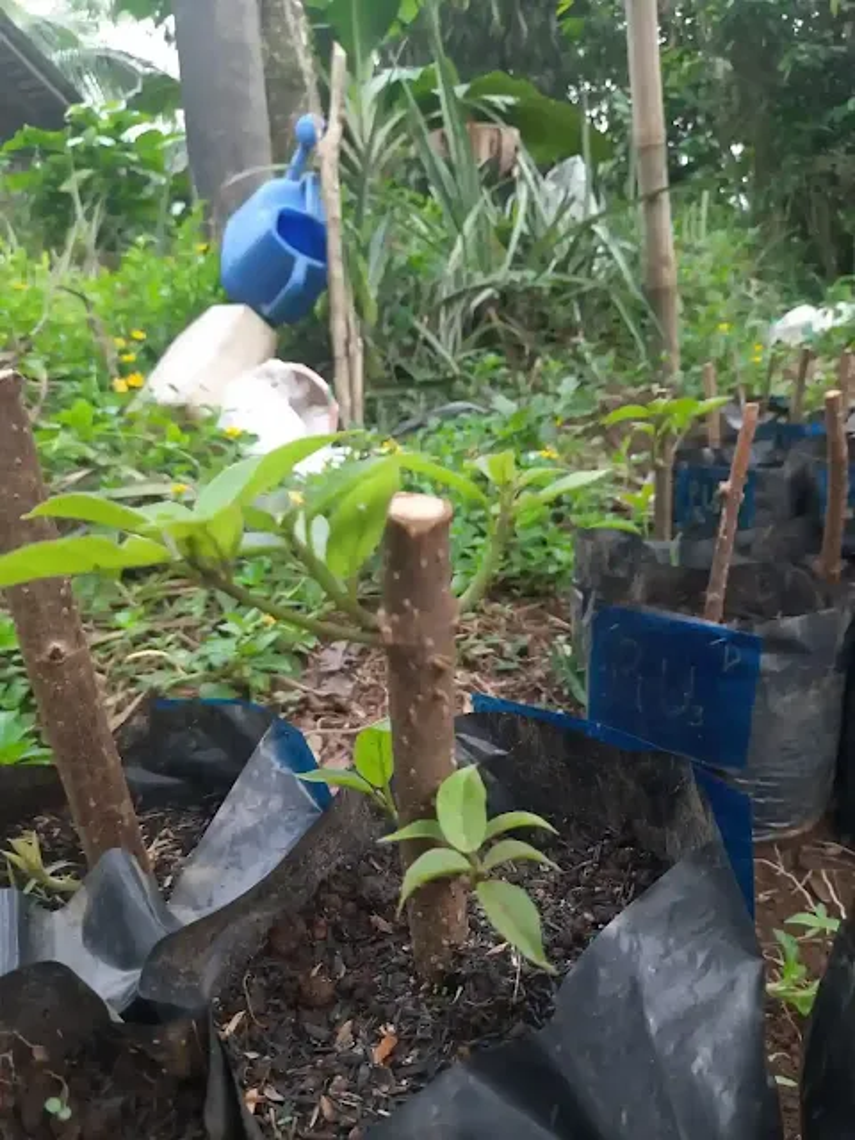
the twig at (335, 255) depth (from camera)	2.23 m
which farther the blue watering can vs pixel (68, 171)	Pixel (68, 171)
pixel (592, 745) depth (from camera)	0.99 m
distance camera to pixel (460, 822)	0.79 m
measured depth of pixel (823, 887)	1.25 m
